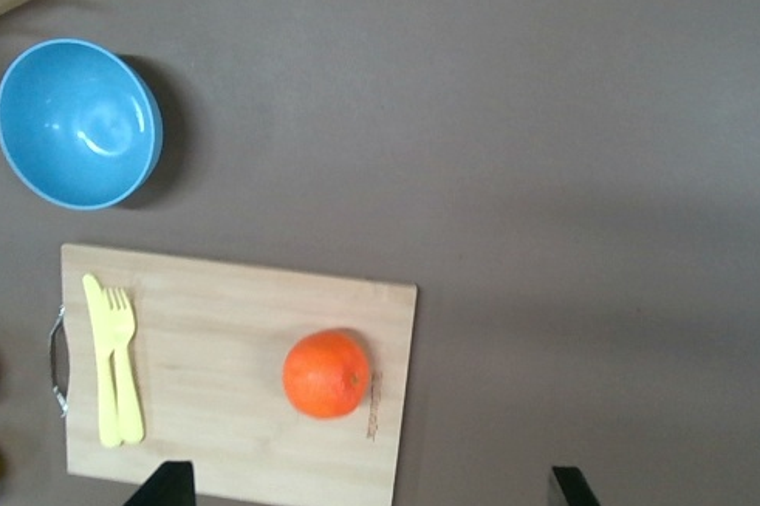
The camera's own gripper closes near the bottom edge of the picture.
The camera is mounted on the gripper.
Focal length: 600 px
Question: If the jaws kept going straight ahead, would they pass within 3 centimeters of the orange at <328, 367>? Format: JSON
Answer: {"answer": false}

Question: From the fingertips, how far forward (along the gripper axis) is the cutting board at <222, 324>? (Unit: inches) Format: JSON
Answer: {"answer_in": 15.3}

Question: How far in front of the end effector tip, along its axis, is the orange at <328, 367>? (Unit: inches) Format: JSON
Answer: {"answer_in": 12.6}

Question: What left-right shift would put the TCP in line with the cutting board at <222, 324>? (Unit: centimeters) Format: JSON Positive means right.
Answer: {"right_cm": -16.4}

